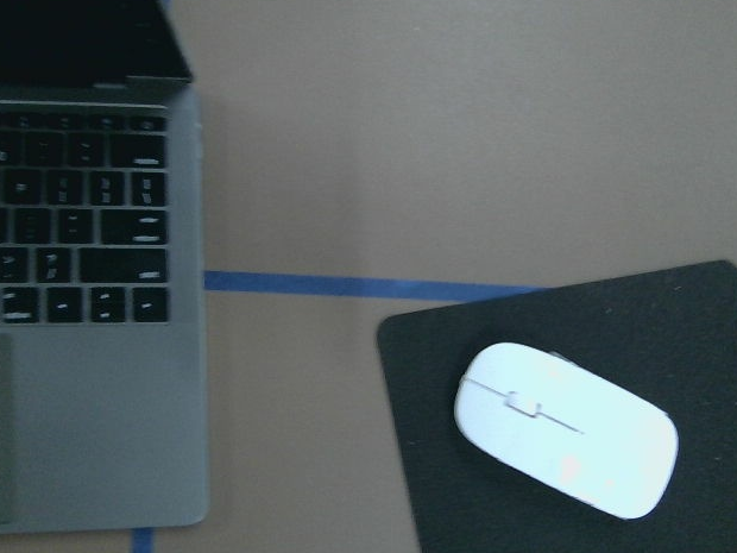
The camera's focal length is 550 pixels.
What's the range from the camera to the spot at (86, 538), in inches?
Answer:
Approx. 10.1 inches
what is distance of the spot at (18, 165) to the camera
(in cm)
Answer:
Approx. 26.2 centimeters
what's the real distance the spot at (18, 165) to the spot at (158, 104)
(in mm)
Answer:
Approx. 71 millimeters
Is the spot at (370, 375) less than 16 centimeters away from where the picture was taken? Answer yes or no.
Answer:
No
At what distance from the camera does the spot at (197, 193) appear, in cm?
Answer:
Approx. 26.9 centimeters
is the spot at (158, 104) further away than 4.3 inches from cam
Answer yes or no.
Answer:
Yes
